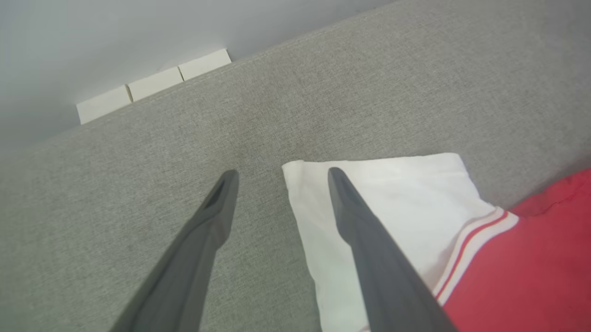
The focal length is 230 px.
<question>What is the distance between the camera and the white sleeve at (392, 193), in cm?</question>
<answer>Approximately 16.3 centimetres.</answer>
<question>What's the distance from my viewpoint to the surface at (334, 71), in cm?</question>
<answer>That's 19.5 centimetres.</answer>
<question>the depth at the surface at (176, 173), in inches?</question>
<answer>6.6 inches, roughly.</answer>
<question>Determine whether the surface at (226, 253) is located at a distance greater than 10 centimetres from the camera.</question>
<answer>Yes</answer>
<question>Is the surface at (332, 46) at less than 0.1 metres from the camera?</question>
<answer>No</answer>
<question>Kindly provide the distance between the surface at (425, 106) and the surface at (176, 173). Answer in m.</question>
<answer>They're about 0.204 metres apart.</answer>
